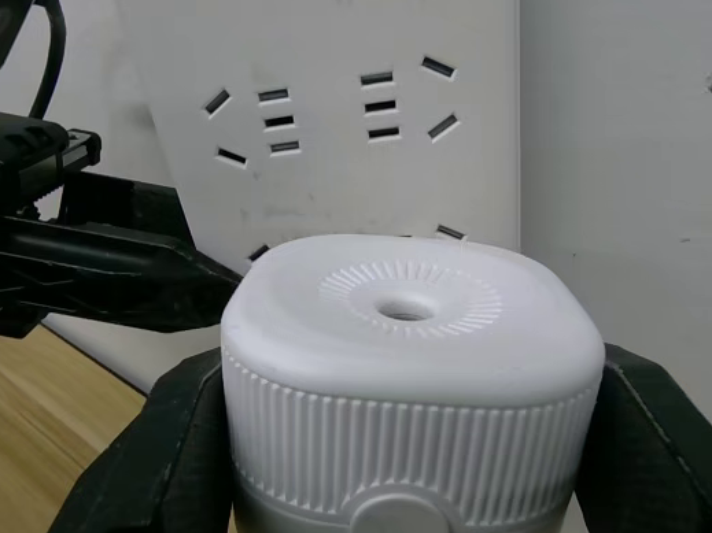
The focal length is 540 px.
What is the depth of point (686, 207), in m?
0.141
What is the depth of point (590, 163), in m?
0.148
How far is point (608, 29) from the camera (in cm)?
12.9
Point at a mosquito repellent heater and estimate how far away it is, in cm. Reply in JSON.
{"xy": [412, 372], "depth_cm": 6.6}
